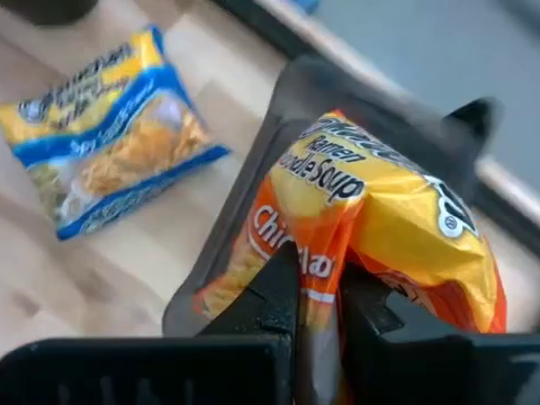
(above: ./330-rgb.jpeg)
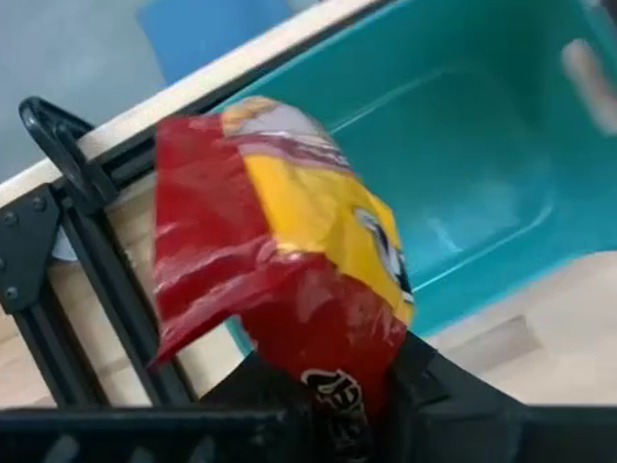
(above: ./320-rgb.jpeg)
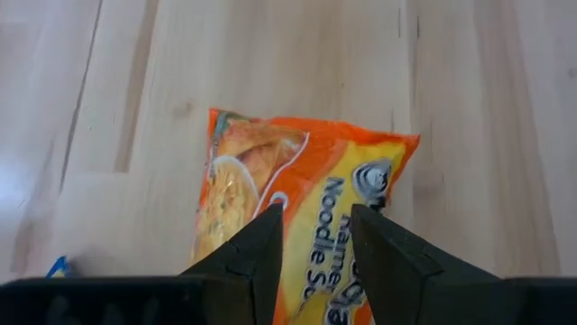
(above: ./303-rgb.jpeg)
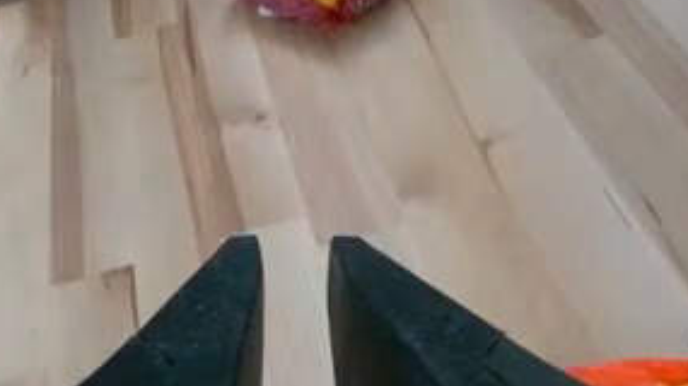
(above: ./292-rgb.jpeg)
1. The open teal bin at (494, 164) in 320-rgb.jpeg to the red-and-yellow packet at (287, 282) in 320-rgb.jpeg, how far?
approximately 9.5 inches
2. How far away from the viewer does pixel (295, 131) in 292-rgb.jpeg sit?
approximately 16.3 inches
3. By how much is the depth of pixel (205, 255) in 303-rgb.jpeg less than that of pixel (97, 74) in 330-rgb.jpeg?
5.1 inches
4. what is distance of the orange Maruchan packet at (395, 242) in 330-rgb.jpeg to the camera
approximately 3.5 inches
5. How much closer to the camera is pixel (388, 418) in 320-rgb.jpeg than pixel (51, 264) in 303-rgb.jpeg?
4.3 inches
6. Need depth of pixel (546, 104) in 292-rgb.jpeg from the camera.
approximately 15.8 inches
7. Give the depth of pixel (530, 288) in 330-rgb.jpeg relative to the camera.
approximately 11.8 inches
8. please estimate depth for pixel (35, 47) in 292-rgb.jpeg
approximately 19.6 inches
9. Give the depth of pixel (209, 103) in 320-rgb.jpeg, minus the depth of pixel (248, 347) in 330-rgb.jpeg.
9.1 inches
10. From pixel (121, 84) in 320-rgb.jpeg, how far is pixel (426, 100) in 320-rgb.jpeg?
approximately 39.5 inches
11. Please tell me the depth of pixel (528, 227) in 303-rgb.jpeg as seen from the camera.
approximately 6.4 inches
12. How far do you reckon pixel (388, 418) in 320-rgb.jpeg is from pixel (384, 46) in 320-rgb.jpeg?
approximately 7.8 inches
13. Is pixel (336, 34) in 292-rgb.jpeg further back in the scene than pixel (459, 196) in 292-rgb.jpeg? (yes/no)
yes
